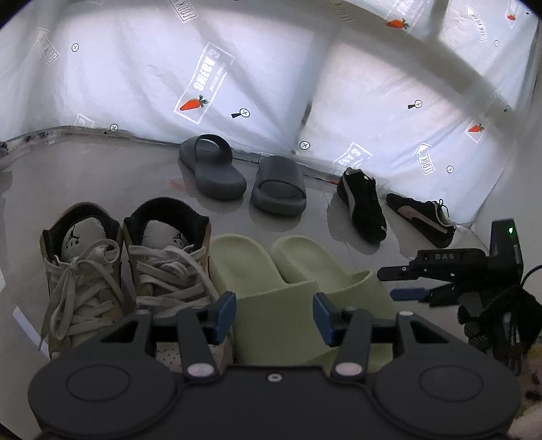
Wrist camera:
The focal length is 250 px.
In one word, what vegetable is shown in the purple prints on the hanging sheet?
Orange
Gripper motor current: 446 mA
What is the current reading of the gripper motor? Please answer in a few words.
446 mA
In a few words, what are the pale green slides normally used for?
Wearing on the feet
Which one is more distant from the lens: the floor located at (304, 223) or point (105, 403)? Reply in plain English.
Between the floor located at (304, 223) and point (105, 403), the object deeper in the scene is the floor located at (304, 223).
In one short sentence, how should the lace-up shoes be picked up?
Grip each shoe firmly by its heel or collar rather than by the loose laces.
